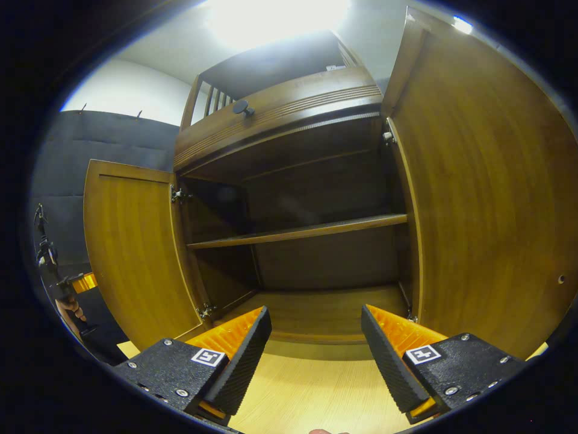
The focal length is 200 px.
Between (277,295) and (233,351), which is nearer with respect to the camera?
(233,351)

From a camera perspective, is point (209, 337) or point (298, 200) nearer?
point (209, 337)

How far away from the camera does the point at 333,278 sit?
2.012 feet

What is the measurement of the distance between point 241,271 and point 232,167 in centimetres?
39.1

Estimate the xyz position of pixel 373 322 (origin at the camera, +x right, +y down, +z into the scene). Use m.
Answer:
(0.054, 0.081, 0.102)

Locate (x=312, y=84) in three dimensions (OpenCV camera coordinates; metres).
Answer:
(0.035, -0.303, 0.299)

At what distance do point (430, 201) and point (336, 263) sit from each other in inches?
18.55

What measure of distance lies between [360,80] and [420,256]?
1.218 feet

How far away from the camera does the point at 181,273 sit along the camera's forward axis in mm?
415

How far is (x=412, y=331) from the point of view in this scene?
77 millimetres

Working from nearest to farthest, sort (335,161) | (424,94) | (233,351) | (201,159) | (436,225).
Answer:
(233,351) < (424,94) < (436,225) < (201,159) < (335,161)

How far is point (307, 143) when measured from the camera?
1.290 feet

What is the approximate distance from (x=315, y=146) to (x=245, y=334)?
0.423 metres

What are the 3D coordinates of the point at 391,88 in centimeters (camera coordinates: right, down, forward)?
(13.0, -20.1, 17.9)

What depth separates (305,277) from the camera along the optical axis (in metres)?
0.650

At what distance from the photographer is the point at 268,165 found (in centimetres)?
53.7

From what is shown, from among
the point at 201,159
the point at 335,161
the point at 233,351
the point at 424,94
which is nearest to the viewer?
the point at 233,351

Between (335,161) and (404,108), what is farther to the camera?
(335,161)

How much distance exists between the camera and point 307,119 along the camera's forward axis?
302mm

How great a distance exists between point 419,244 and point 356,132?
274mm

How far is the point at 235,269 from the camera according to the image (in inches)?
23.93

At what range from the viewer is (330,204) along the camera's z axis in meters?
0.593

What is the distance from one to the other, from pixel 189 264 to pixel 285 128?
0.426 m
